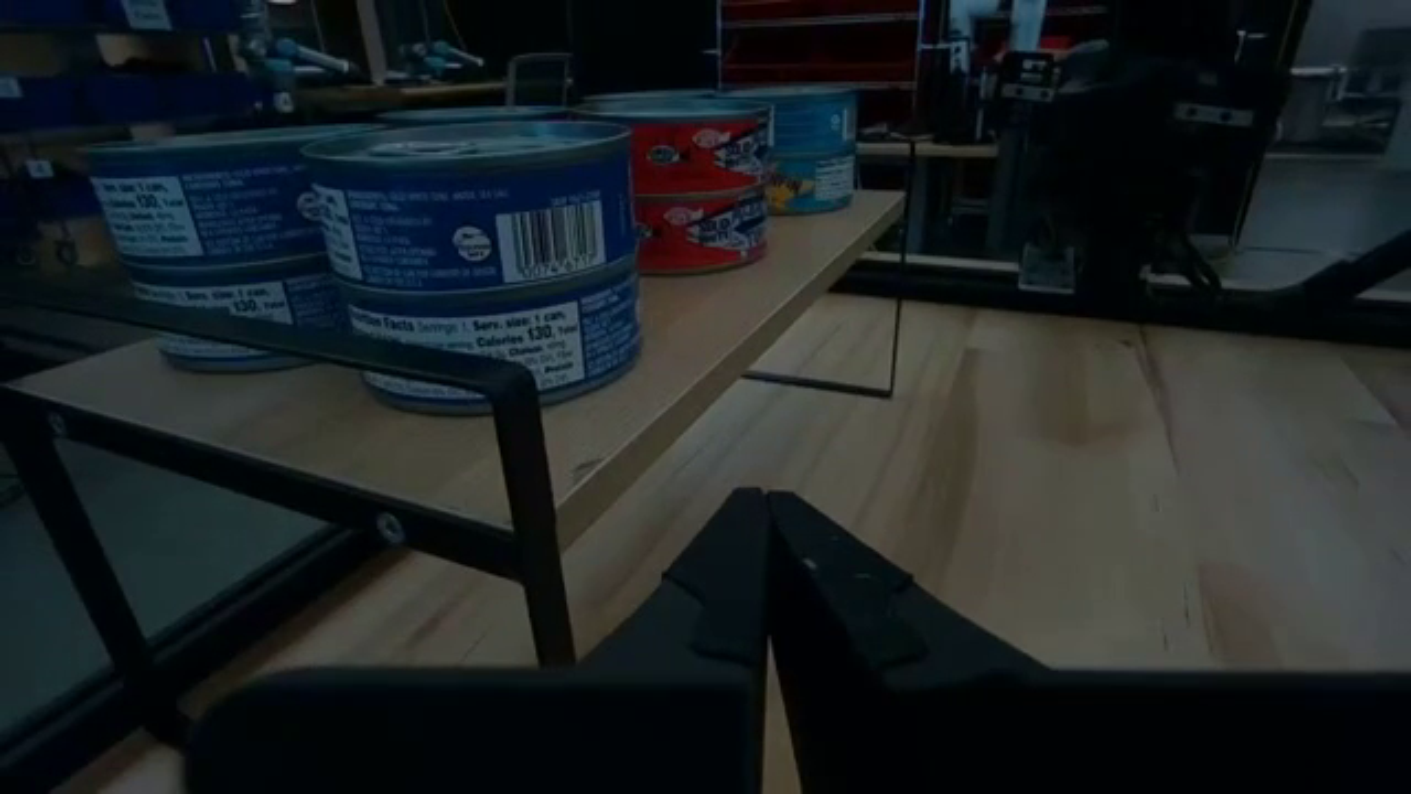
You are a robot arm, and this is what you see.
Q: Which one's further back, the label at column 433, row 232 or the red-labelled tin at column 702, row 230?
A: red-labelled tin
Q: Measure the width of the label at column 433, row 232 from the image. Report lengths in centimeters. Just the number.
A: 2.5
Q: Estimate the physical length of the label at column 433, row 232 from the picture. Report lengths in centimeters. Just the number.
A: 7.5
